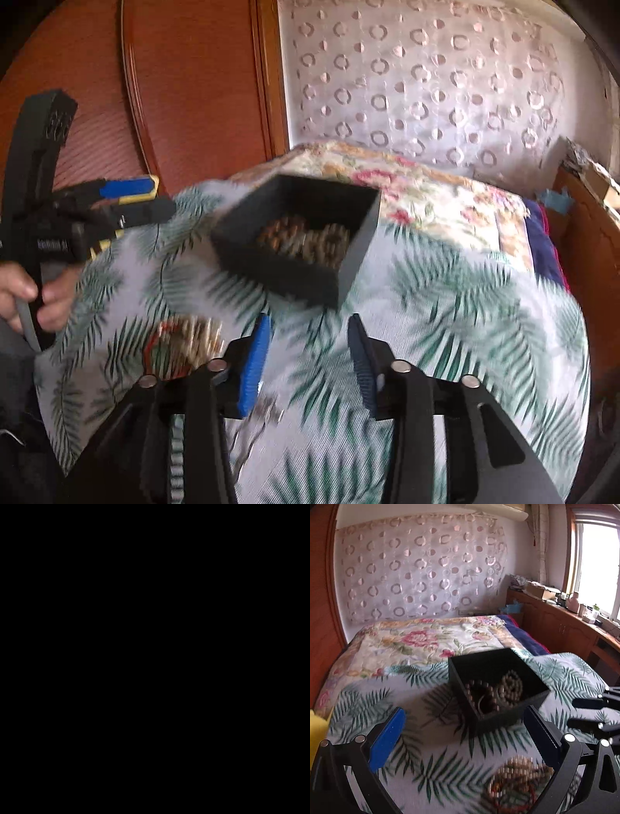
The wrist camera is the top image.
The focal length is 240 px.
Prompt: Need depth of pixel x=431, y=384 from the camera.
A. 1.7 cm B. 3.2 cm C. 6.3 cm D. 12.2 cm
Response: C

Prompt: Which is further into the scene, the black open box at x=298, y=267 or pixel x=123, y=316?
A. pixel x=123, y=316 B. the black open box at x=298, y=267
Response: A

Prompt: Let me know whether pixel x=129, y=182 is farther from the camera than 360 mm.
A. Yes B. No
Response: B

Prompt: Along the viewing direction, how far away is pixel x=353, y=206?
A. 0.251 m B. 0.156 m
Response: A

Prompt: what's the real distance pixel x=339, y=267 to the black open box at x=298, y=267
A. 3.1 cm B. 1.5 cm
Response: A

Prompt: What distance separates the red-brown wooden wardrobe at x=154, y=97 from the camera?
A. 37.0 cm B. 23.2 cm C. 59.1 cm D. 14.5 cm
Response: C

